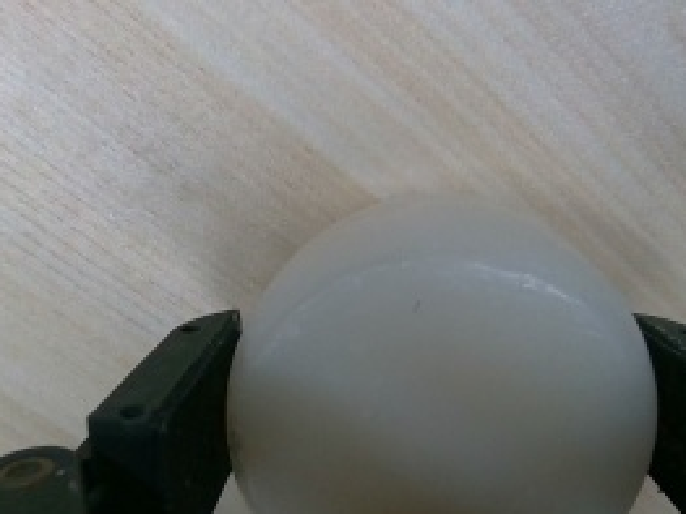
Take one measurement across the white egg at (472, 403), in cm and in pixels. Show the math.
Physical size ≈ 5.8 cm
Endpoints: (230, 403), (656, 403)
Apparent size = 656 - 230 = 426 px
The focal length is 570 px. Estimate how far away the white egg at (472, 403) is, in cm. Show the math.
Depth = focal length · physical size / apparent size = 570 · 5.8 / 426 = 7.8 cm
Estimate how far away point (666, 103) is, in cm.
9.9
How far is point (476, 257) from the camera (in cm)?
6.9
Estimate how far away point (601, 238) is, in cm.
10.7
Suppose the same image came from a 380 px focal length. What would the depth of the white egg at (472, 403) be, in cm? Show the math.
Depth = focal length · physical size / apparent size = 380 · 5.8 / 426 = 5.2 cm
